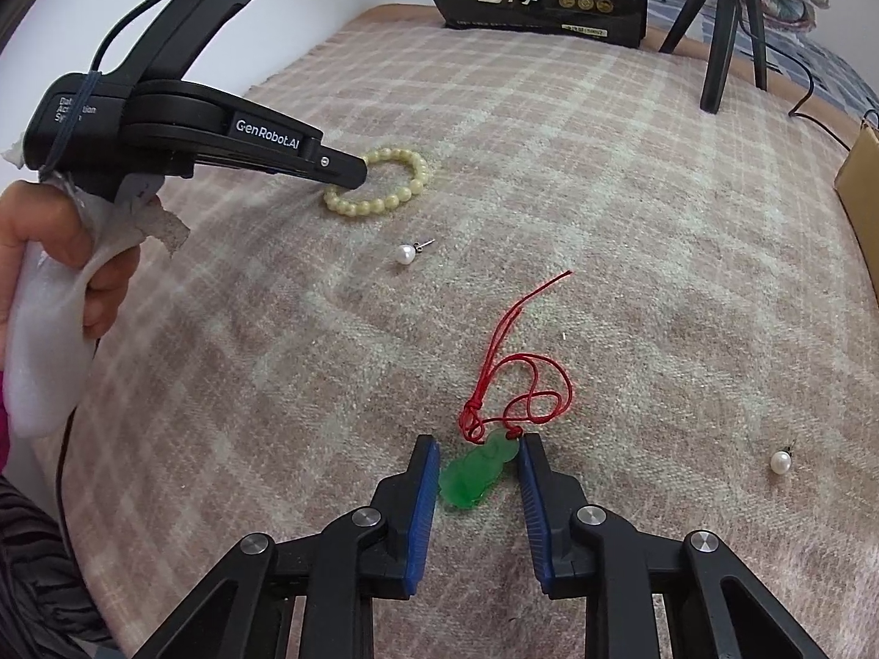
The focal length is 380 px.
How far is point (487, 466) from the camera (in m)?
0.116
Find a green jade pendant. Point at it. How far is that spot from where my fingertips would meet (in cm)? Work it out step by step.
Where the fingertips would meet: pixel (481, 452), depth ≈ 12.9 cm
Green jade pendant: pixel (477, 474), depth ≈ 11.6 cm
Ahead = object depth − fingertip depth = 11.6 − 12.9 = -1.3 cm
Right of the fingertips ≈ -0.1 cm
Down from the fingertips ≈ 0.4 cm
Straight-line distance = √(ahead² + right² + down²) = √((-1.3)² + (-0.1)² + 0.4²) = 1.4 cm
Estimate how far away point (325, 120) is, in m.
0.234
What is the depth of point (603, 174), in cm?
17.3
